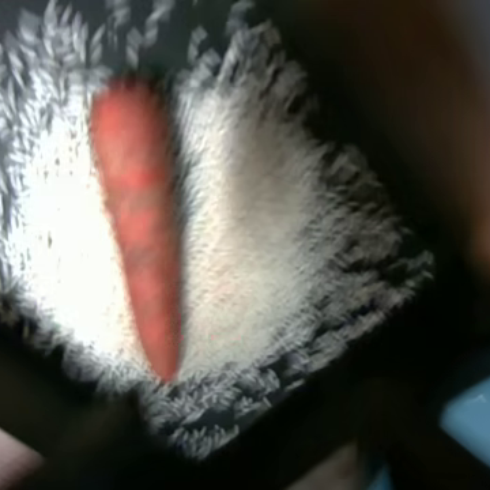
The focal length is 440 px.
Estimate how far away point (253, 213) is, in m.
0.201
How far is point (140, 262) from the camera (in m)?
0.178
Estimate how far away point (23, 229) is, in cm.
18.6
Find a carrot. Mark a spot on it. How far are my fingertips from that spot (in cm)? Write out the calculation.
Where the fingertips would meet: pixel (250, 402), depth ≈ 9.5 cm
Carrot: pixel (129, 120), depth ≈ 15.8 cm
Ahead = object depth - fingertip depth = 15.8 - 9.5 = 6.3 cm
Right of the fingertips ≈ -4.4 cm
Down from the fingertips ≈ -7.9 cm
Distance = √(ahead² + right² + down²) = √(6.3² + (-4.4)² + (-7.9)²) = 11.0 cm
